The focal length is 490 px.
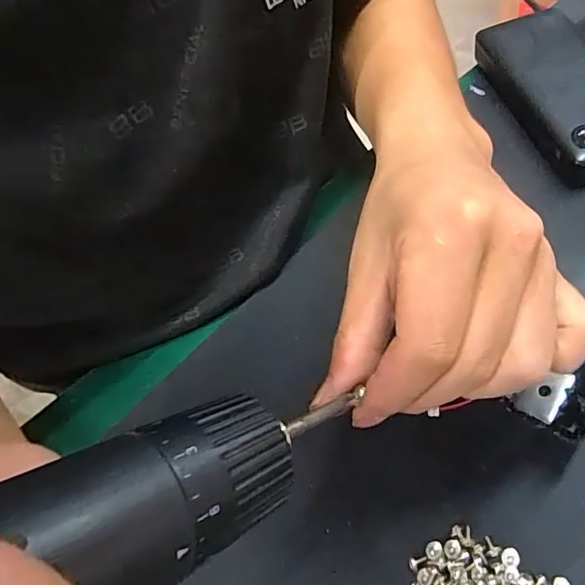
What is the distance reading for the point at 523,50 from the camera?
0.33m

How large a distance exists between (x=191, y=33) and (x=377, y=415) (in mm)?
171

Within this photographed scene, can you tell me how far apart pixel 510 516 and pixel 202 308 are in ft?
0.68

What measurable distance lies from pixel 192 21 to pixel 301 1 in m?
0.05

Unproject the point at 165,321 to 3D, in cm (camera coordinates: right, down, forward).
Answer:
(-6.9, 1.6, 31.4)

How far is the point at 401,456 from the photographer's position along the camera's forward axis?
241mm

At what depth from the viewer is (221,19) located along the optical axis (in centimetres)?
21.3

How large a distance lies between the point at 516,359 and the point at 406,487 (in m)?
0.11

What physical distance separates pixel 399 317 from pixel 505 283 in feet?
0.12

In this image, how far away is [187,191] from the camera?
0.846 feet

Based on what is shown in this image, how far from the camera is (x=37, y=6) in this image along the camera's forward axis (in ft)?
0.59

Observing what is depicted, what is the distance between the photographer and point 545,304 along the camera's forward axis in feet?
0.51

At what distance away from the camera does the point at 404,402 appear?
16.1cm

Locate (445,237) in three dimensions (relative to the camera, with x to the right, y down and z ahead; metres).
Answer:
(0.048, -0.017, 0.142)

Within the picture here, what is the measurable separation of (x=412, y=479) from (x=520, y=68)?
0.29m

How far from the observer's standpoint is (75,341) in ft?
1.00

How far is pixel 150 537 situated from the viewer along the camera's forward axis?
10.8cm

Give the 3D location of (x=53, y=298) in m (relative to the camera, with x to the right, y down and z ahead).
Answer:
(-0.107, 0.002, 0.264)
